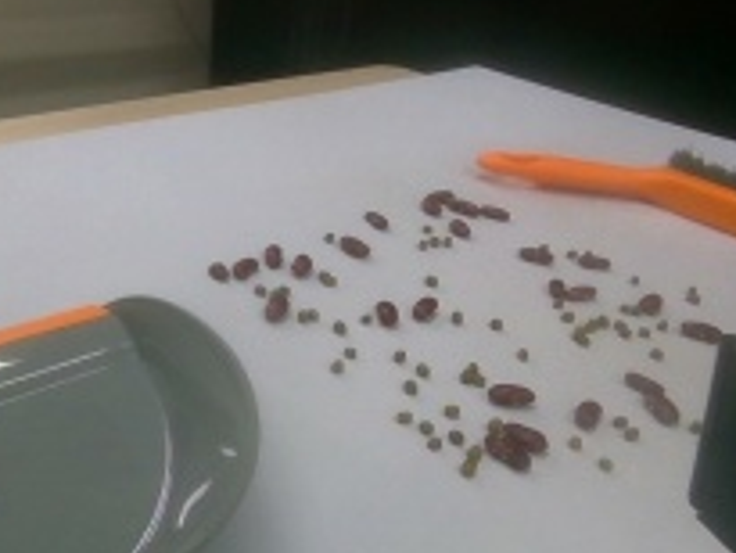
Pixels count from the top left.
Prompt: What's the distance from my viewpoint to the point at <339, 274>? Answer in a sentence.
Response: The point at <339, 274> sits about 35.1 centimetres away.

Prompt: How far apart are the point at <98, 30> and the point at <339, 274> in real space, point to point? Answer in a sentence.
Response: I'd say 145.4 centimetres.

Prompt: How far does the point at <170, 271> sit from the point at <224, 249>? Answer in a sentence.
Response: I get 3.4 centimetres.

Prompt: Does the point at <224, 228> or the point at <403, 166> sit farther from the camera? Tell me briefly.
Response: The point at <403, 166>.

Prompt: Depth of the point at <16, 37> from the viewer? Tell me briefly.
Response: Approximately 148.0 centimetres.

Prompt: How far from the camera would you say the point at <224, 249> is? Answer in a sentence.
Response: The depth is 35.6 centimetres.

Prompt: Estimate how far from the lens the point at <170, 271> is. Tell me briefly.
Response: Close to 33.0 centimetres.

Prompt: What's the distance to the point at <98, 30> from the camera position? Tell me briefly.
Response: Roughly 159.4 centimetres.

